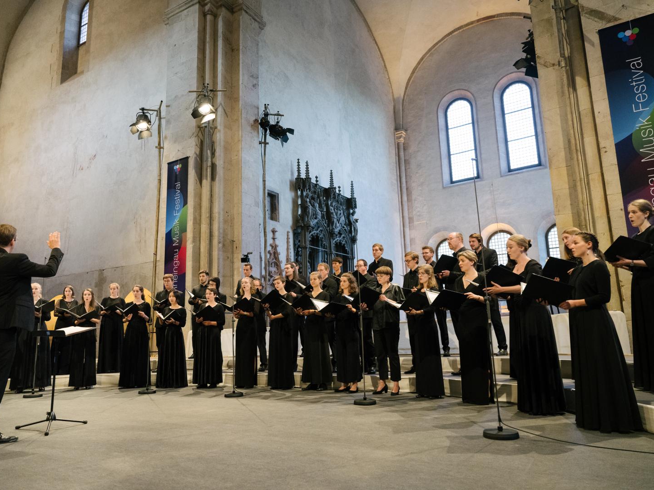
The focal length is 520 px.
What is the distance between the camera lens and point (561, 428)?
4048mm

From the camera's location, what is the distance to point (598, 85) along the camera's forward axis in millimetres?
7517

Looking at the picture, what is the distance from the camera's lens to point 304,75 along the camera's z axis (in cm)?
1496

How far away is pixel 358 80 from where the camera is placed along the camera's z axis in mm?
18034

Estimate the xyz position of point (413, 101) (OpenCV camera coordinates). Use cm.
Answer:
(333, -555, 2042)

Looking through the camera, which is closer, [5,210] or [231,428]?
[231,428]

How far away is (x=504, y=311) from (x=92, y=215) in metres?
11.7

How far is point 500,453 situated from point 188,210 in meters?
9.03

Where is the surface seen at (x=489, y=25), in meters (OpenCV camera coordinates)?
(5.82, -7.87, 18.94)

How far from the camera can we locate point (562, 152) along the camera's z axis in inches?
304

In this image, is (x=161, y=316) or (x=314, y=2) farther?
(x=314, y=2)

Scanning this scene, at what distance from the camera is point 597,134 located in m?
7.50

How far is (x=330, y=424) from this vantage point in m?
4.42

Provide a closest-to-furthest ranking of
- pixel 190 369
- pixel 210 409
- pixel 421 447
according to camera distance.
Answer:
pixel 421 447, pixel 210 409, pixel 190 369

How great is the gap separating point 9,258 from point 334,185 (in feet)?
38.5

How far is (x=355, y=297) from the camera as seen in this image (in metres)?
6.53

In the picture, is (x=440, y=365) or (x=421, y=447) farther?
(x=440, y=365)

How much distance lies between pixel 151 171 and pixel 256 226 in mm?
3083

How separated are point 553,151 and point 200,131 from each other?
283 inches

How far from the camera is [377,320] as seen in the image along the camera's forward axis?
6385 millimetres

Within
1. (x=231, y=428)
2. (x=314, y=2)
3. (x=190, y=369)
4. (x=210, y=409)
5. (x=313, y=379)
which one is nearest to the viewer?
(x=231, y=428)

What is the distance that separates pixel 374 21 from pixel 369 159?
534cm

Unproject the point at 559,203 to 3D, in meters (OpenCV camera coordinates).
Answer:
(3.34, -0.60, 7.65)
